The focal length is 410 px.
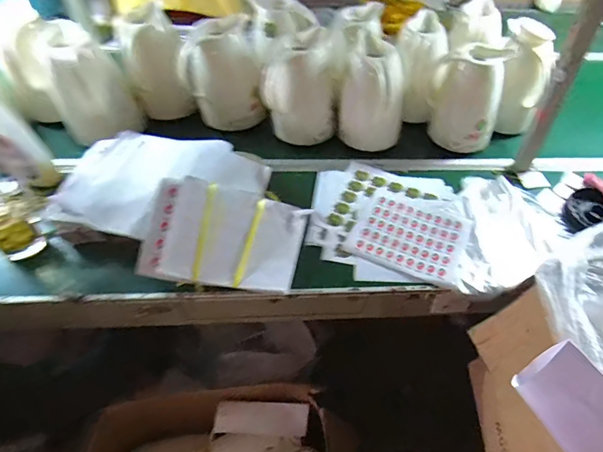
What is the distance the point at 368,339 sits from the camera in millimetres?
1289

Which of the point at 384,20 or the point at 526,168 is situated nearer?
the point at 526,168

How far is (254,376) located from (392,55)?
1.040 m

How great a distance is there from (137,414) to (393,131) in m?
1.018

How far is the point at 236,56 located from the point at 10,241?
23.43 inches

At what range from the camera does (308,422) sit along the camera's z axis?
1070 millimetres

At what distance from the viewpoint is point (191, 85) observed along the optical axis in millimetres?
1041

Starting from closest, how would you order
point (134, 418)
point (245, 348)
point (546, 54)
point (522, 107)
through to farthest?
point (546, 54), point (522, 107), point (134, 418), point (245, 348)

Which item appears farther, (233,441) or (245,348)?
(245,348)

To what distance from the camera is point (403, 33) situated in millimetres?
1035

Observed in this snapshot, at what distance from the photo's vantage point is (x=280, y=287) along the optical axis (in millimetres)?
790

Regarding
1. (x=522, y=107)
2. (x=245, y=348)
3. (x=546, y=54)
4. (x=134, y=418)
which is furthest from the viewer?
(x=245, y=348)

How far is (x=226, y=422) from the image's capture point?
1.088 m

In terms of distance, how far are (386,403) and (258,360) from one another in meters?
0.430

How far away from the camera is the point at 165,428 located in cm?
119.2

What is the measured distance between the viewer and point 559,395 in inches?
13.03

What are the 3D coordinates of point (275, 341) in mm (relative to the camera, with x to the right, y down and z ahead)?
(-70, 367, 1320)

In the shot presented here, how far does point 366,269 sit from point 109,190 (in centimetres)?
53.0

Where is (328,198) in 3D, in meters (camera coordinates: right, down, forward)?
(0.070, -0.064, 0.952)

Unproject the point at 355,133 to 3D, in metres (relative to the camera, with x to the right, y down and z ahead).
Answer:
(0.142, -0.232, 1.031)

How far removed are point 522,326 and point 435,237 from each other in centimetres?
27.5

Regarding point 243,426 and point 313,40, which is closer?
point 313,40

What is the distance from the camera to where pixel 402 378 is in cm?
125.2
